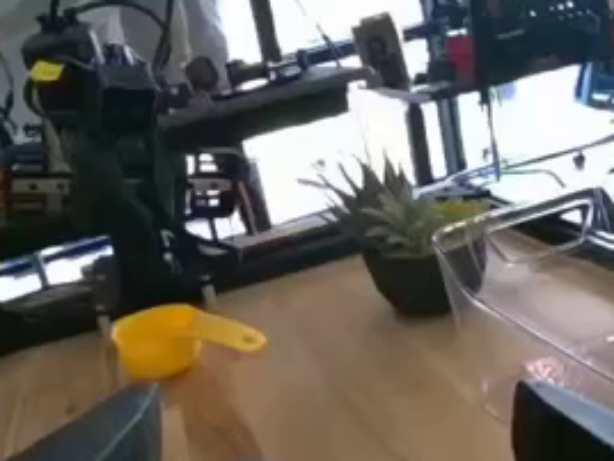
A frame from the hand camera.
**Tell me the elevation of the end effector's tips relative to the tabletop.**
19.7 cm

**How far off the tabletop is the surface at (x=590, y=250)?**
0.0 cm

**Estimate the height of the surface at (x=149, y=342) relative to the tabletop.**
2.8 cm

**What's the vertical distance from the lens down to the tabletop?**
25.4 cm

